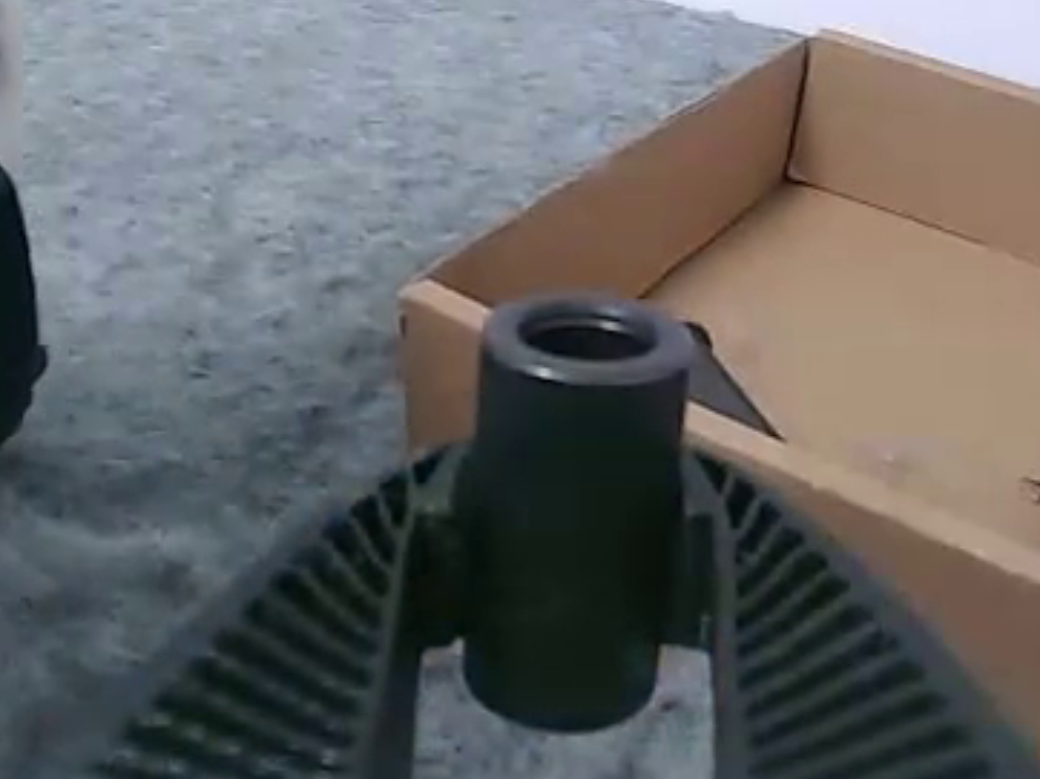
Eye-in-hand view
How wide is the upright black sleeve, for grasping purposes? 2.0 cm
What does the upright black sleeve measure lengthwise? 3.7 cm
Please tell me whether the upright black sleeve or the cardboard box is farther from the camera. the cardboard box
